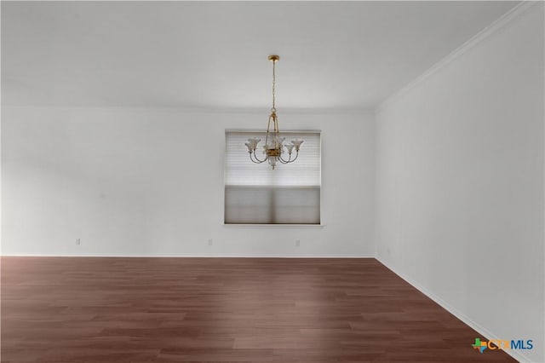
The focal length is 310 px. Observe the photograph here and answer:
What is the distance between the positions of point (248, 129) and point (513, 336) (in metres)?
4.58

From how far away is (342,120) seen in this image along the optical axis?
5.77 metres

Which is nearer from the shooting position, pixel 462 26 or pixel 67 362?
pixel 67 362

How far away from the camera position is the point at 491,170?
104 inches

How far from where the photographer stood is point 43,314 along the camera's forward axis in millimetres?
3049

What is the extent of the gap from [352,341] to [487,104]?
7.62 ft

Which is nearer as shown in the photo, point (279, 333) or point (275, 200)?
point (279, 333)

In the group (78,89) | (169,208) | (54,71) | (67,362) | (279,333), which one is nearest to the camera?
(67,362)

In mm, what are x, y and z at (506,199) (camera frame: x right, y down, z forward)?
(1850, 145, 2469)

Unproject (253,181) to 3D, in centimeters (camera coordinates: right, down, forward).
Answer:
(-35, 1, 573)

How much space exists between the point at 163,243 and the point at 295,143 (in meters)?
3.56

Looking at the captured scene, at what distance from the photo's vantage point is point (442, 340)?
2578 mm

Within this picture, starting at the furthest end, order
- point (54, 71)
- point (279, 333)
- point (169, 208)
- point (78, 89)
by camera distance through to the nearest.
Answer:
point (169, 208), point (78, 89), point (54, 71), point (279, 333)

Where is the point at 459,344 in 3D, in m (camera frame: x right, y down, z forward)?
(1.51, 1.32, 2.52)

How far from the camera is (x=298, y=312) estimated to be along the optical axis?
10.3 feet

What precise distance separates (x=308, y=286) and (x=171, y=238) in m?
2.85

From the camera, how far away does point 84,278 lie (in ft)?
14.1

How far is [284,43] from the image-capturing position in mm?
3002

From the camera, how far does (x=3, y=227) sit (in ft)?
18.2

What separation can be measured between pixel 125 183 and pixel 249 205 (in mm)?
2287

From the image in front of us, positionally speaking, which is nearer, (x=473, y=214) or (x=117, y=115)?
(x=473, y=214)

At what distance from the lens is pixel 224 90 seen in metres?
4.55

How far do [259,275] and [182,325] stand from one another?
68.5 inches
